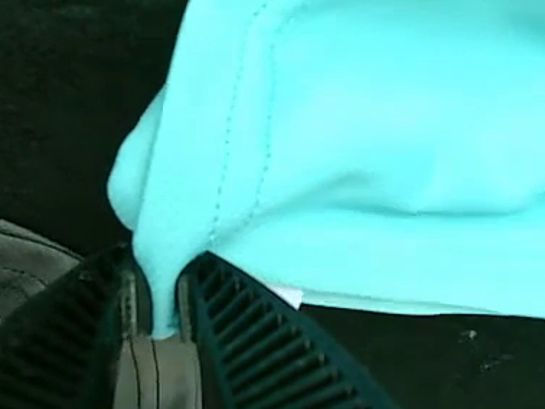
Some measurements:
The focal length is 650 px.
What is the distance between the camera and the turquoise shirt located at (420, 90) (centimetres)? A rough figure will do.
Roughly 14 cm.
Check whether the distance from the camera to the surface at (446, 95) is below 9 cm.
no
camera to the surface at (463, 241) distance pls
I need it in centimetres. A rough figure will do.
Approximately 17 cm.
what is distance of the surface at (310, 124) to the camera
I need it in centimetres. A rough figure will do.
That's 14 cm.
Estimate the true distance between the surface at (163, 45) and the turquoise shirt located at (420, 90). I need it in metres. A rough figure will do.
The distance is about 0.06 m.
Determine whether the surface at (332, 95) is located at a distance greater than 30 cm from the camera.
no
